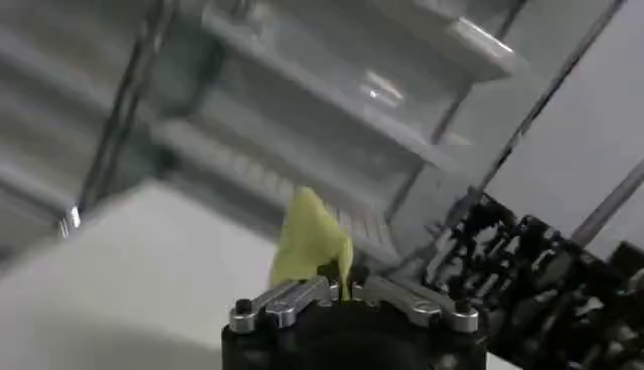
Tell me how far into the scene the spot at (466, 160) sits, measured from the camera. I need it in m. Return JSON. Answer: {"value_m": 1.075}
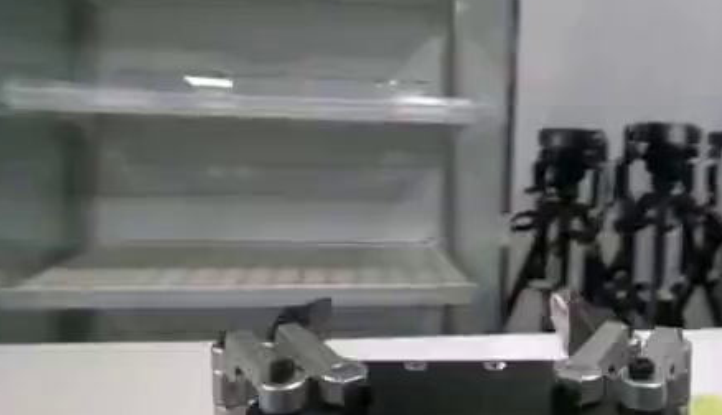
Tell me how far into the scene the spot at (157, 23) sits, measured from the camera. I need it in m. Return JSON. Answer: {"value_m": 1.400}
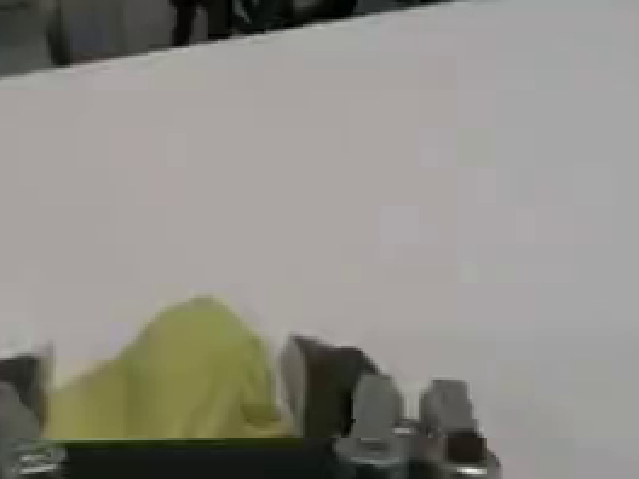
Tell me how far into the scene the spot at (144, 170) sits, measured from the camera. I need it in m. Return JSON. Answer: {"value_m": 0.304}
